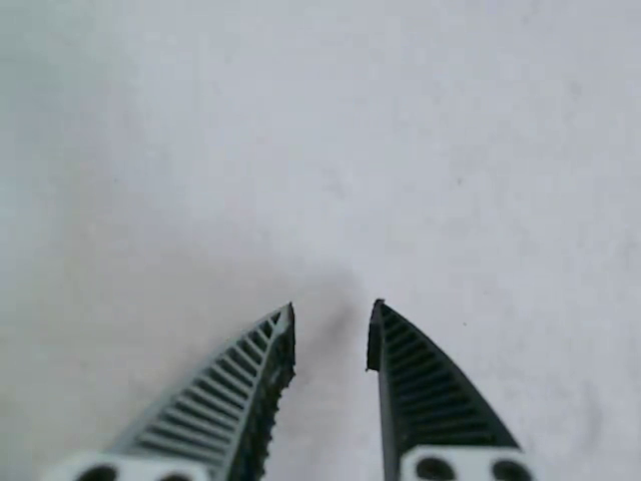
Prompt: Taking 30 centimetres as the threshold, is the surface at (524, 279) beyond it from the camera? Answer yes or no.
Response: No

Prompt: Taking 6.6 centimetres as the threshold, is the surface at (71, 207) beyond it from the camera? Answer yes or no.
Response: Yes

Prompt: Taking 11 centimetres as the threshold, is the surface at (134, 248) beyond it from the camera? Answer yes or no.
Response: Yes

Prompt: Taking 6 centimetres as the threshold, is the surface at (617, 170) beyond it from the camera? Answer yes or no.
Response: Yes

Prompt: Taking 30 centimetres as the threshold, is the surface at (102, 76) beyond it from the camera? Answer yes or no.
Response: No

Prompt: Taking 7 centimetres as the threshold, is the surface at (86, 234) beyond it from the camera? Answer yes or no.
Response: Yes

